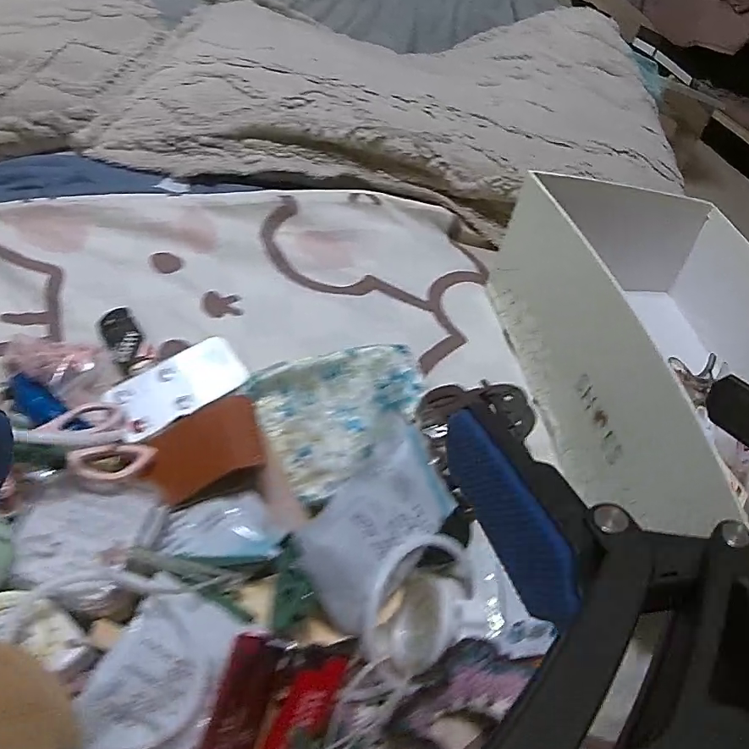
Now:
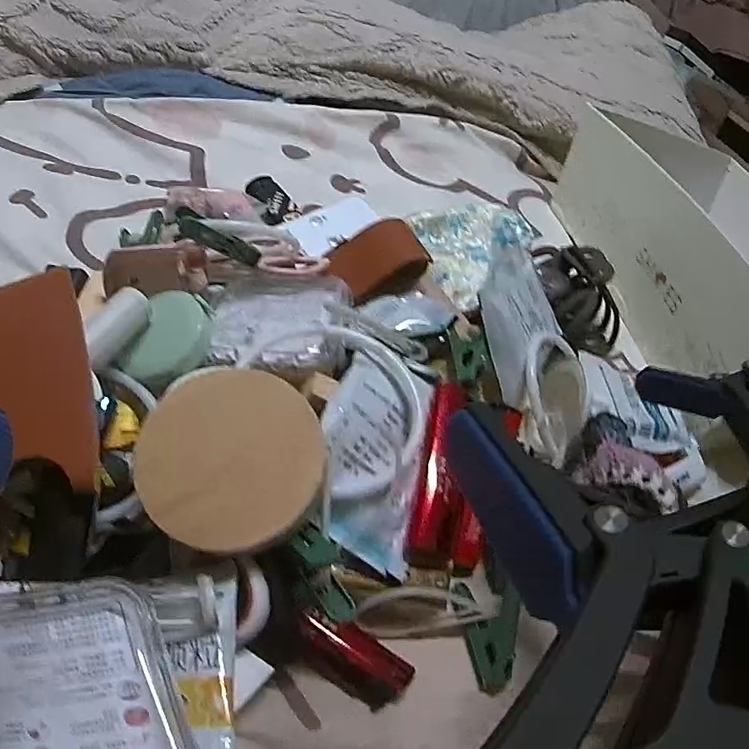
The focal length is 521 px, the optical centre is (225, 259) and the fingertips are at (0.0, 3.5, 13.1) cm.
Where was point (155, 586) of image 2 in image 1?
out of view
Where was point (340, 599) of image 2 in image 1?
out of view
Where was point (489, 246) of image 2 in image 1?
[366, 408]
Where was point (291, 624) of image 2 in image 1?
out of view
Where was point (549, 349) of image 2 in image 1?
[418, 557]
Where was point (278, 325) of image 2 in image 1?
[83, 543]
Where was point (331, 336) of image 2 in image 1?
[116, 581]
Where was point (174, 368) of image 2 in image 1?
out of view
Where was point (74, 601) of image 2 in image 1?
out of view
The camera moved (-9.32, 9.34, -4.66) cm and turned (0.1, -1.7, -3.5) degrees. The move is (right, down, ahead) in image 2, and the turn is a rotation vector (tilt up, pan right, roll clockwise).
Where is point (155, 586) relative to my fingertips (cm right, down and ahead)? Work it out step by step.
Match in image 1: out of view, so can't triangulate
Depth by eye ≈ 13.7 cm
Right of the camera ≈ -2.2 cm
Down from the camera ≈ 10.1 cm
Offset = (right, down, depth) − fingertips = (-2.2, 10.1, 13.7) − (0.0, 3.5, 13.1) = (-2.2, 6.6, 0.6) cm
Between the fingers? no
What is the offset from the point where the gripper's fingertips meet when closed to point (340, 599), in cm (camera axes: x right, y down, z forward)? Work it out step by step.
Match in image 1: out of view, so can't triangulate
Depth by eye ≈ 14.3 cm
Right of the camera ≈ 3.8 cm
Down from the camera ≈ 11.3 cm
Offset = (right, down, depth) − fingertips = (3.8, 11.3, 14.3) − (0.0, 3.5, 13.1) = (3.8, 7.8, 1.2) cm
Between the fingers? no
